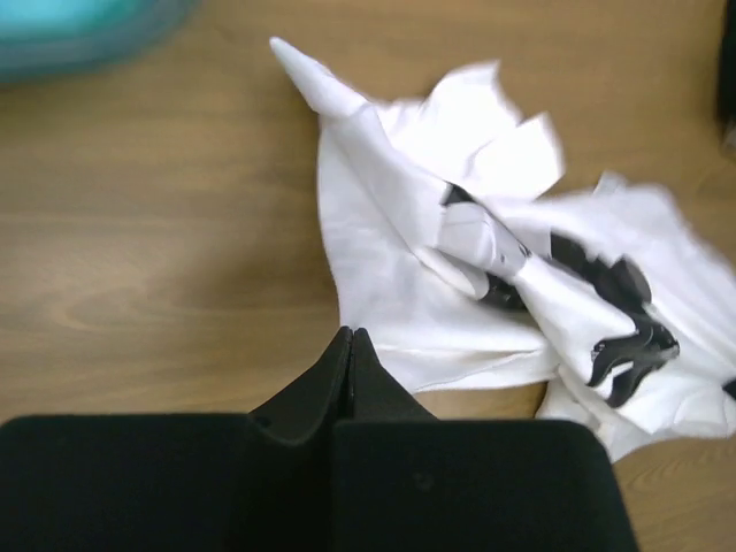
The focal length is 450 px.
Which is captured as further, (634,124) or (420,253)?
(634,124)

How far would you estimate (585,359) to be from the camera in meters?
0.26

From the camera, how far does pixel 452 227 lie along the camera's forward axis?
0.752 feet

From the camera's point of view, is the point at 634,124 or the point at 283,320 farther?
the point at 634,124

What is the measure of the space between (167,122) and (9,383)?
17.7 cm

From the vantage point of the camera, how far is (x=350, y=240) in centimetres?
28.3

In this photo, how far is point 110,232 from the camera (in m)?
0.27

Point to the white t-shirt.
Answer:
(391, 265)

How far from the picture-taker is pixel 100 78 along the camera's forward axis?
267 millimetres

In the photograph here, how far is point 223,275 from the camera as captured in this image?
29.1 cm

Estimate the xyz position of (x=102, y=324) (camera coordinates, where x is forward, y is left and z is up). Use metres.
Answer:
(0.267, 0.160, -0.026)

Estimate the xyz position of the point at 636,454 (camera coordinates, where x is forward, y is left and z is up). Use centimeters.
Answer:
(41.8, -24.9, -16.2)

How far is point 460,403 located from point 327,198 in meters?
0.19

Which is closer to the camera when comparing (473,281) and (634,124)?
(473,281)

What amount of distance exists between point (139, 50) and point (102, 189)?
8.9 cm

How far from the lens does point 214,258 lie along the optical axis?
0.949ft

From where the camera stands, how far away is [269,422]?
0.243 feet

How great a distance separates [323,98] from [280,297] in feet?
0.42
